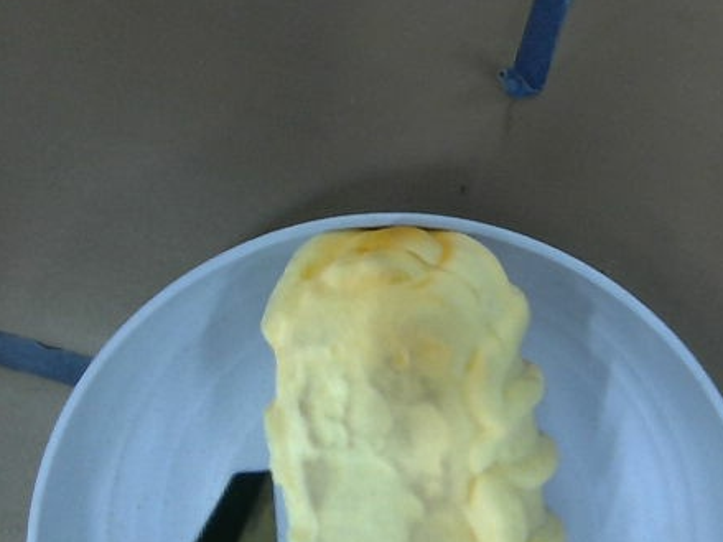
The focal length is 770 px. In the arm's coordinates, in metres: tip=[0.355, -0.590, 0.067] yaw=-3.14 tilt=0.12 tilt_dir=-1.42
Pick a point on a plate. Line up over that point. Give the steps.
Plate: pixel (163, 419)
Where the gripper would land: (498, 455)
Gap right in the picture ≈ -0.095 m
Gap up in the picture ≈ -0.002 m
Picture right, in the arm's axes = (cos(yaw), sin(yaw)) = (cos(-3.14), sin(-3.14)) = (-1.000, -0.002)
Picture up, in the arm's axes = (-sin(yaw), cos(yaw)) = (0.002, -1.000)
Move = gap right × picture right + gap up × picture up = -0.095 × (-1.000, -0.002) + (-0.002) × (0.002, -1.000) = (0.095, 0.002) m
Goal = tip + move = (0.355, -0.590) + (0.095, 0.002) = (0.450, -0.588) m
Length of the move = √(0.095² + 0.002²) = 0.095 m
Already lined up (within 0.02 m)? 0.095 ≥ 0.02, so no
